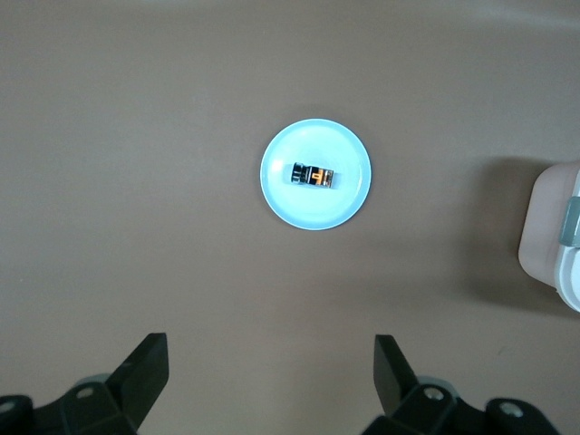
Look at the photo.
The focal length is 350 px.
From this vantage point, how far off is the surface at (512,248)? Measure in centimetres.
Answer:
60.7 cm
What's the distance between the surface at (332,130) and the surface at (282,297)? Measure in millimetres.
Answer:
305 mm
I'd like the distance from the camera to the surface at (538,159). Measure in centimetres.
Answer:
59.2 cm
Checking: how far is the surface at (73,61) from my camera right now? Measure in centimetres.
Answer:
60.8 cm
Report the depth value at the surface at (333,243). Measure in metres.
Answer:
0.618 m
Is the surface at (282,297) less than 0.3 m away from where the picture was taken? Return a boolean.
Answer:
False
